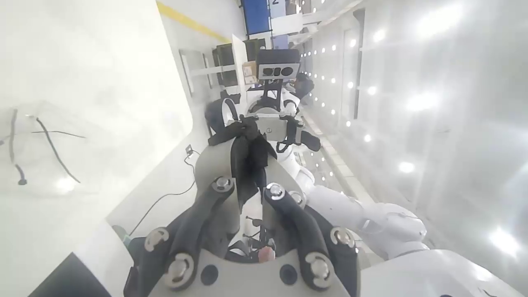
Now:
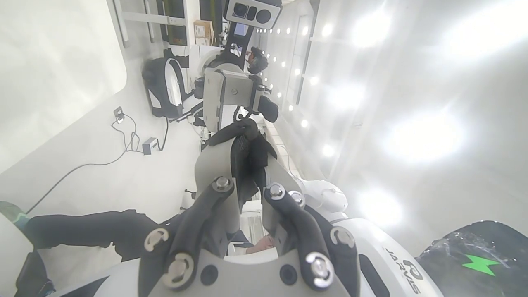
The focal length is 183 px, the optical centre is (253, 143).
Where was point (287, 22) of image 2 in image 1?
[332, 40]
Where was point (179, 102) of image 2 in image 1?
hidden
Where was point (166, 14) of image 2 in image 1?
[220, 64]
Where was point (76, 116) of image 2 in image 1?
[160, 157]
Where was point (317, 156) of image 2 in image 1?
[391, 174]
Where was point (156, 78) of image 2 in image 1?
[216, 117]
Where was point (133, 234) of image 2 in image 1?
hidden
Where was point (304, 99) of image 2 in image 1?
[364, 112]
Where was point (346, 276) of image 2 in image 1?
on the gripper
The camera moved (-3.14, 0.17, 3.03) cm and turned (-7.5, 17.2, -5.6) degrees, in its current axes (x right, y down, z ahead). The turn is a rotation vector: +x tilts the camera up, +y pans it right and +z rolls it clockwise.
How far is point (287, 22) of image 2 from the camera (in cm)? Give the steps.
Match in image 1: (332, 40)
Lens distortion: small
Without the rotation = (332, 40) rotated by (7.5, -17.2, 5.6) degrees = (287, 23)
Parallax in y = 23 - 22 = 1 px, too small to triangulate
Depth ≈ 624.5 cm
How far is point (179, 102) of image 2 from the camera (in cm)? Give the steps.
Match in image 1: hidden, so can't triangulate
Depth ≈ 230.7 cm
